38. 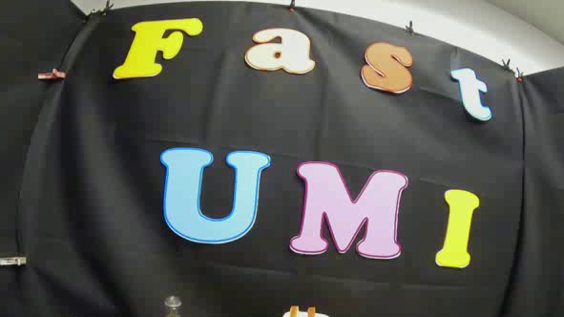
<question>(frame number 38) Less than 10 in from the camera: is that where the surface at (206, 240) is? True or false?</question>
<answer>False.</answer>
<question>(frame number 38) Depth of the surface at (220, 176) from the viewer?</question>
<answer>Roughly 35.4 in.</answer>
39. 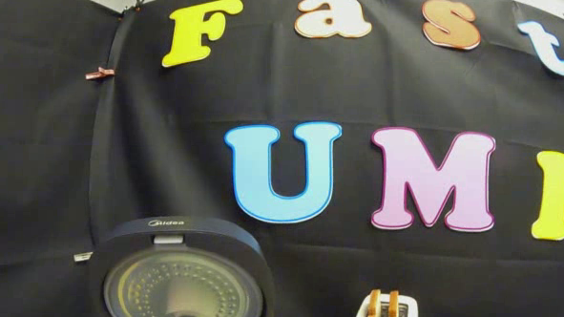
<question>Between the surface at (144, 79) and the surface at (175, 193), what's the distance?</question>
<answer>Roughly 20.4 in.</answer>
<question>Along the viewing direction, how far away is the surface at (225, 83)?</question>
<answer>Roughly 37.4 in.</answer>
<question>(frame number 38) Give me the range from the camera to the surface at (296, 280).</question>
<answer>Roughly 31.0 in.</answer>
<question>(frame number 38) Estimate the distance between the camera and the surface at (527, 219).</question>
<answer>Roughly 31.0 in.</answer>
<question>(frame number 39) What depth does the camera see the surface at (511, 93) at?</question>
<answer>Roughly 27.1 in.</answer>
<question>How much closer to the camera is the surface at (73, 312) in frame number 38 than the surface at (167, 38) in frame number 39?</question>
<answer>13.5 in.</answer>
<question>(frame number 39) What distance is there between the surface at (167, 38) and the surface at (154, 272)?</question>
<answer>Roughly 41.9 in.</answer>
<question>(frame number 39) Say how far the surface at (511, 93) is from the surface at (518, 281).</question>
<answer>Roughly 24.0 in.</answer>
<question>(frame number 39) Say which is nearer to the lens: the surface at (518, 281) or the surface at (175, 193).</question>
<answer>The surface at (518, 281).</answer>
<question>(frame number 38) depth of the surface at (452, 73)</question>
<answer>Roughly 38.7 in.</answer>
